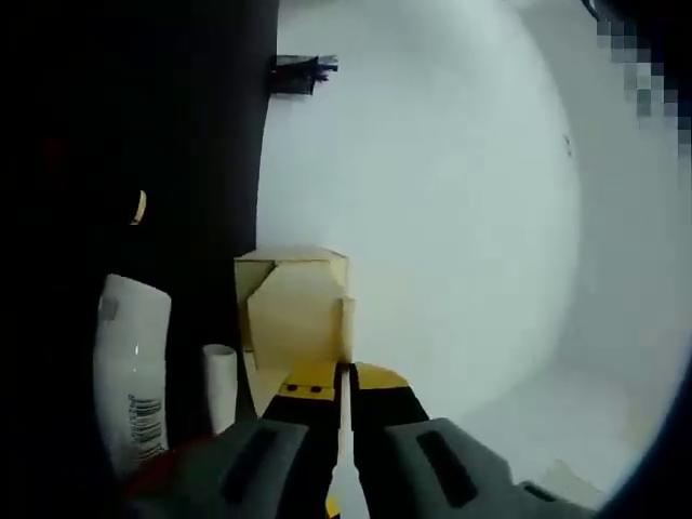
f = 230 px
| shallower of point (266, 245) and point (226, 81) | point (226, 81) |
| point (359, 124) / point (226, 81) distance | 39.2 cm |
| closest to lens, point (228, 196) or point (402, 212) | point (228, 196) |
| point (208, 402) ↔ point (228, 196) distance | 20.4 cm |
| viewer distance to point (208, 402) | 11.6 cm |
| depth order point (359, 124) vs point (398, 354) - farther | point (398, 354) |
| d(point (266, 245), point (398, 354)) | 44.5 cm |
